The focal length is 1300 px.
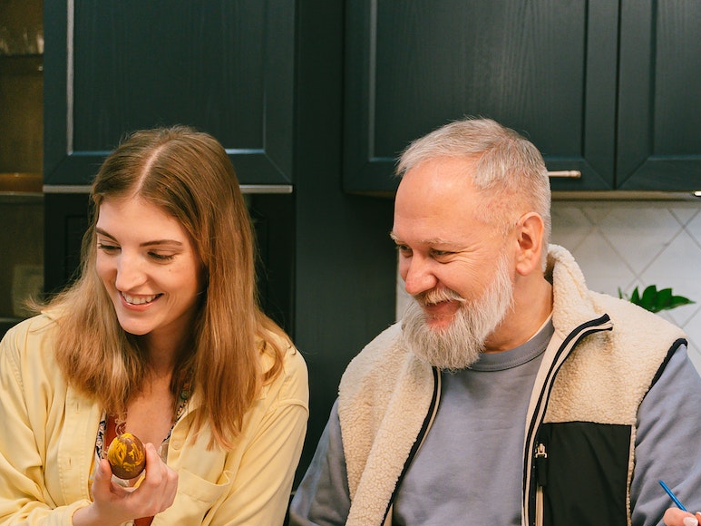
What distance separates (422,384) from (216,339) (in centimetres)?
35

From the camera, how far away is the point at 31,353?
2.22m

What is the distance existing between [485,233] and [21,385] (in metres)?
0.82

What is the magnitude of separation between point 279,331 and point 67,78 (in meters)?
1.07

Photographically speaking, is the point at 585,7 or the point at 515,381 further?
the point at 585,7

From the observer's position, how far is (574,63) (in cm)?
297

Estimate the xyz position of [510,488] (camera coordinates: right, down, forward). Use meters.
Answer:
(0.26, 0.36, 2.07)

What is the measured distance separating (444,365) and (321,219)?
92cm

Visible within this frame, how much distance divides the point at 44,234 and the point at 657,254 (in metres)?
1.49

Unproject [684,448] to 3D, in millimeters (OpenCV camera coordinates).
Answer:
(524, 290, 2008)

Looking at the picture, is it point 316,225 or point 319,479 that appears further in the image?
point 316,225

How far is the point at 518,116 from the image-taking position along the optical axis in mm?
3004

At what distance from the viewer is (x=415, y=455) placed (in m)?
2.14

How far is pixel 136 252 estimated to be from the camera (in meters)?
2.20

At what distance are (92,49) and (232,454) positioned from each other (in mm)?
1275

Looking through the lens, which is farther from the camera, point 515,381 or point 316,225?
point 316,225

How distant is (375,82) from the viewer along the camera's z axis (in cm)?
311

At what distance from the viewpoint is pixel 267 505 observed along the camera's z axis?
215 centimetres

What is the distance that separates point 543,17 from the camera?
299 centimetres

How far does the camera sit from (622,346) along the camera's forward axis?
6.87ft

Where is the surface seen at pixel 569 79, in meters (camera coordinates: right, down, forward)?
(0.50, -0.41, 2.97)
